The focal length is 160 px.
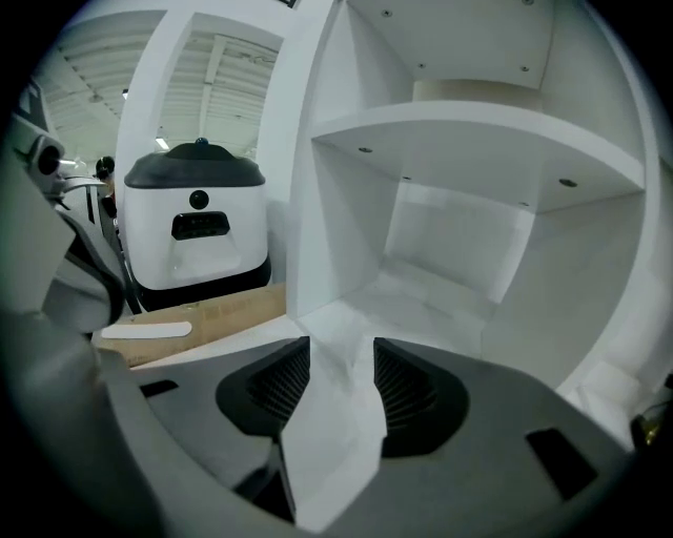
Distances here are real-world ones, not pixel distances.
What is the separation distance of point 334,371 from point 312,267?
134 mm

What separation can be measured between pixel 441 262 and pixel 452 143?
0.894ft

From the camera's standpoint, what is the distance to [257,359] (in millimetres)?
63

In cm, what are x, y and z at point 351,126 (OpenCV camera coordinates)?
(1.2, -11.7, 10.8)

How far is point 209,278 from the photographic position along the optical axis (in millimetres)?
418

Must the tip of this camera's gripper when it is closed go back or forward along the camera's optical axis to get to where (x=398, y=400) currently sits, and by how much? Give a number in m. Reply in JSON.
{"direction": "back", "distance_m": 0.038}

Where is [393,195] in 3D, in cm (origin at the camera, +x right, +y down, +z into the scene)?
(11.9, -14.7, 30.7)

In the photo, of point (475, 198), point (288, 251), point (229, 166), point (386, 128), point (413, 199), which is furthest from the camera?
point (229, 166)

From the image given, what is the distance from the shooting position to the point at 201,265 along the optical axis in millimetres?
394

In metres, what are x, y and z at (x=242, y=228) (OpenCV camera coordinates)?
(-0.315, -0.125, 0.476)

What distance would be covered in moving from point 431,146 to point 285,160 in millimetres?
818

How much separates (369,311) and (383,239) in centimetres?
15.7

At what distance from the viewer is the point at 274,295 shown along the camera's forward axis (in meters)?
0.422

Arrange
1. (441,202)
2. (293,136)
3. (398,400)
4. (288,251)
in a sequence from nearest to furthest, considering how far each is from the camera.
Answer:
1. (398,400)
2. (288,251)
3. (441,202)
4. (293,136)

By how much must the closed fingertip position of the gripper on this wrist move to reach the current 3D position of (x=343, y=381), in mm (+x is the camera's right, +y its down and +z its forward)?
(14, 77, 48)

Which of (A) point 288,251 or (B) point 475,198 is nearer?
(A) point 288,251

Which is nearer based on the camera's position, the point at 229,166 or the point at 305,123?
the point at 305,123

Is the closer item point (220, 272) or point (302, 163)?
point (302, 163)

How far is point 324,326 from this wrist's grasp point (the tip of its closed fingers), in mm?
126

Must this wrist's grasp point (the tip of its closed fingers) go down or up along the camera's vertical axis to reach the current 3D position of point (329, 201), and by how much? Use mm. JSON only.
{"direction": "up", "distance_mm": 134}

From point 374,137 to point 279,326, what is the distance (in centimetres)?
25.7

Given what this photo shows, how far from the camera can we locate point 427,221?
1.024ft

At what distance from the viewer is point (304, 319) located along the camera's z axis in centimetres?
23.0

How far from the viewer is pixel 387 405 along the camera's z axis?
7.7cm

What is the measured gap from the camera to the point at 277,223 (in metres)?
0.807

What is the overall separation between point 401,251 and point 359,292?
0.151m

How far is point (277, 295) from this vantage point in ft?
1.400
